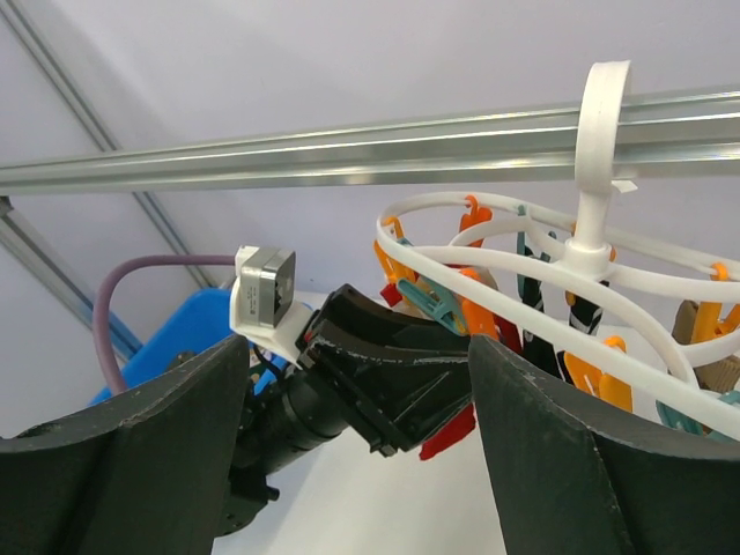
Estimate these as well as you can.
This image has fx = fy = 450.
**Question:** How far does the camera sit from pixel (554, 258)?
(A) 8.3 centimeters
(B) 27.0 centimeters
(C) 4.6 centimeters
(D) 15.0 centimeters
**Answer:** B

**Question:** Which is the more faraway one, pixel (505, 444) or pixel (119, 465)?
(A) pixel (505, 444)
(B) pixel (119, 465)
**Answer:** A

**Question:** Distance of pixel (220, 503) from the lens?
(A) 5.8 centimeters
(B) 1.4 centimeters
(C) 2.8 centimeters
(D) 11.9 centimeters
**Answer:** D

**Question:** Estimate the distance from the camera to pixel (396, 371).
(A) 27.9 centimeters
(B) 57.9 centimeters
**Answer:** A

**Question:** Is pixel (330, 510) less than 30 centimeters from the camera?
(A) No
(B) Yes
**Answer:** A

**Question:** How far away from the viewer does pixel (86, 422) sit?
(A) 3.6 centimeters
(B) 16.8 centimeters
(C) 7.7 centimeters
**Answer:** C

**Question:** Measure how far pixel (330, 510) and pixel (220, 503) are from each other.
(A) 119.0 centimeters
(B) 57.0 centimeters
**Answer:** B

**Question:** What's the straight distance from pixel (396, 371) over to pixel (554, 258)?
(A) 23.2 centimeters
(B) 5.9 centimeters
(C) 11.7 centimeters
**Answer:** C

